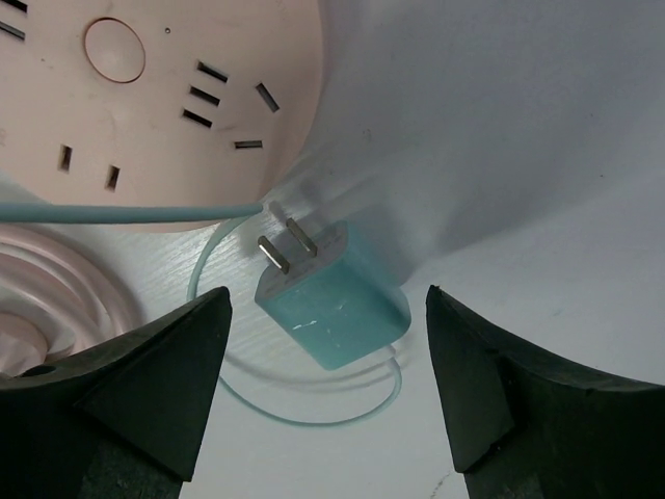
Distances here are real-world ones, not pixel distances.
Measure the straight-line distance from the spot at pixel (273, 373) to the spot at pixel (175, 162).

It comes to 12.2 centimeters.

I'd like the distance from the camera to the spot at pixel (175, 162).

About 11.1 centimeters from the camera.

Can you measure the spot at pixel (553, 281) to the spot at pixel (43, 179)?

They're about 18.4 centimeters apart.

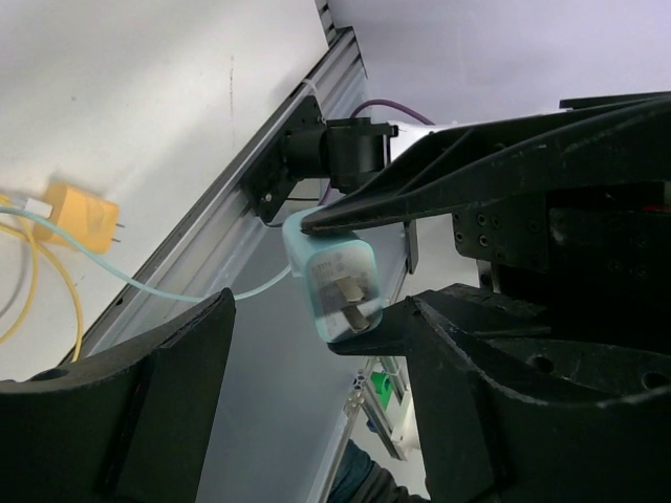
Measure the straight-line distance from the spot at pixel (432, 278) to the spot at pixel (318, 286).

It comes to 109.6 centimeters.

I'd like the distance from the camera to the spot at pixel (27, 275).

About 28.9 centimeters from the camera.

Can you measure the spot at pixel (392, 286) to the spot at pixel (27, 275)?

They're about 76.7 centimeters apart.

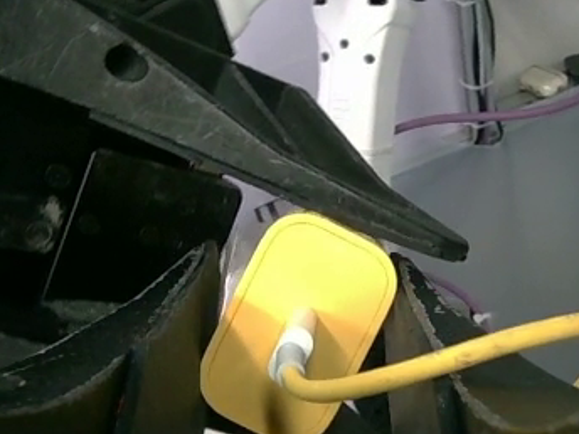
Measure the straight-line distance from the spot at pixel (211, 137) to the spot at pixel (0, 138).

It comes to 5.1 centimeters.

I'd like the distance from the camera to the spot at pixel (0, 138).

About 15.0 centimeters from the camera.

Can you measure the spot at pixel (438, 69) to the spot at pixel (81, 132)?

They're about 67.5 centimeters apart.

